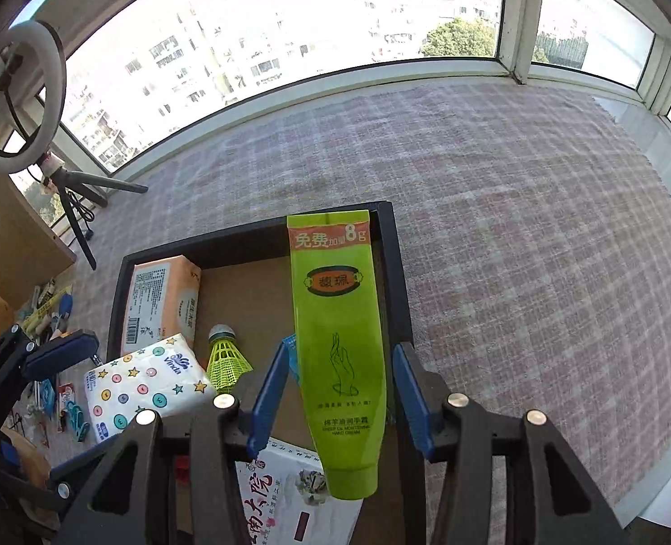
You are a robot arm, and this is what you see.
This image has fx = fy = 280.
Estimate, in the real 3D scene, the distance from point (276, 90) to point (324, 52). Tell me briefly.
The estimated distance from point (324, 52) to point (276, 90) is 0.107 m.
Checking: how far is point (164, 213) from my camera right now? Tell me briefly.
From the lens, point (164, 213) is about 0.358 m away.
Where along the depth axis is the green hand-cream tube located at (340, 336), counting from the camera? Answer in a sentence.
From the lens, the green hand-cream tube located at (340, 336) is about 0.116 m away.
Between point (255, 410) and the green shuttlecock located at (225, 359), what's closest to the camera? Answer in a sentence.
Between point (255, 410) and the green shuttlecock located at (225, 359), the one closer to the camera is point (255, 410).
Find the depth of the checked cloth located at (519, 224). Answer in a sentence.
The estimated depth of the checked cloth located at (519, 224) from the camera is 0.250 m.
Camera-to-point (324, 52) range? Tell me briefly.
Point (324, 52) sits 0.352 m from the camera.
